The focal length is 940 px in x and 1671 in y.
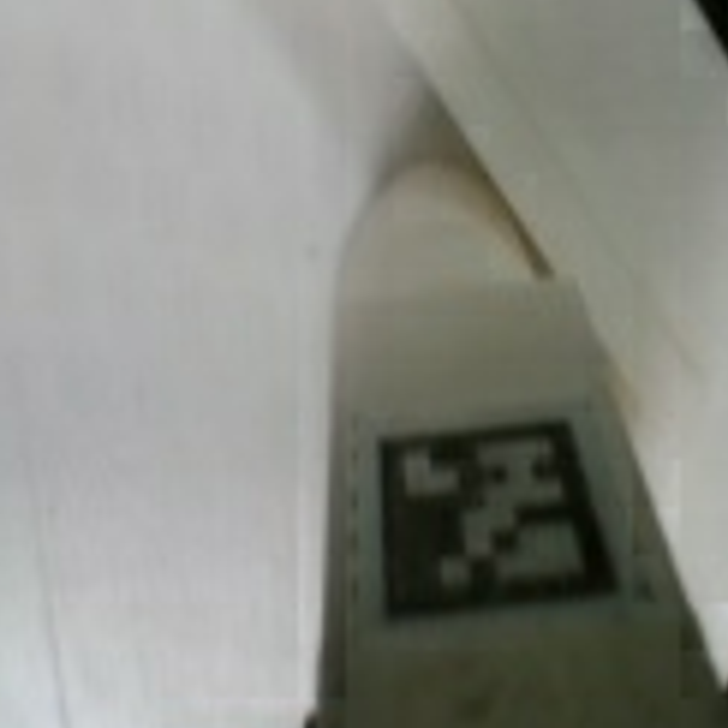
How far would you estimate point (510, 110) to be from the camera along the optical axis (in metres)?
0.118

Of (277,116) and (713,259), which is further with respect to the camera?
(277,116)

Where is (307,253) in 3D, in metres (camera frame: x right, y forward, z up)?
(-0.009, 0.148, 0.010)

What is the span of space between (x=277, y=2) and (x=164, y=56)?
0.056 ft

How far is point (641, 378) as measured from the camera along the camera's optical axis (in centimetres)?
12.5

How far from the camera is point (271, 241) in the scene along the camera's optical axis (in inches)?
5.80

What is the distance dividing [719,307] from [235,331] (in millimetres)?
73

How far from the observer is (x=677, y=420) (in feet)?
0.415

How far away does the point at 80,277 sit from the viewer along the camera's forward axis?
0.485 feet

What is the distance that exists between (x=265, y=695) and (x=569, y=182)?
0.244ft

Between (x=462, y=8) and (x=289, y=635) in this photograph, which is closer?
(x=462, y=8)

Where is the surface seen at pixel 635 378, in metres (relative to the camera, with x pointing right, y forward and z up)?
(0.037, 0.125, -0.001)

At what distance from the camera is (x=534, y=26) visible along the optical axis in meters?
0.117

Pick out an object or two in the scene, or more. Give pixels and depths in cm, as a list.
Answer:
- leg (641, 86): 11.8 cm

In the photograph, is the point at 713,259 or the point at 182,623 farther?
the point at 182,623

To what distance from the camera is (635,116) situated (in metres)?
0.119

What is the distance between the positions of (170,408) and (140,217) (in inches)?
0.70

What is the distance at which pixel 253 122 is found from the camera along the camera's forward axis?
144mm
